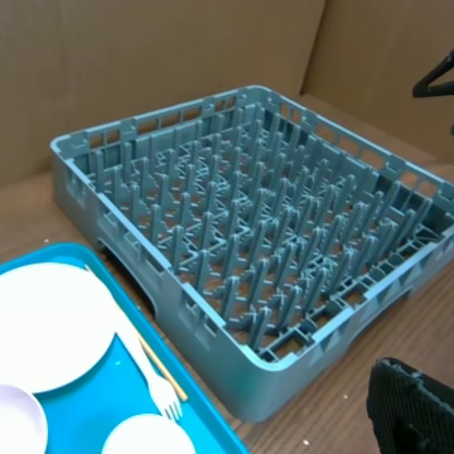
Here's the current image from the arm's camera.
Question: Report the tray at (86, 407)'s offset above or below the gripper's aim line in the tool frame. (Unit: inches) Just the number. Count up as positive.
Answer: -11.6

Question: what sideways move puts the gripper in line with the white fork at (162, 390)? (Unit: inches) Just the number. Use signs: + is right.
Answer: -0.6

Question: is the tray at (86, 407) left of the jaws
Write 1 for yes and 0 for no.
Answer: 1

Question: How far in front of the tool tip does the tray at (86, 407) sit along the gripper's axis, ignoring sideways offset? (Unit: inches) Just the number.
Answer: 9.4

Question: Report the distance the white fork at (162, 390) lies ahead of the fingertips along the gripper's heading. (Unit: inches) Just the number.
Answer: 10.1

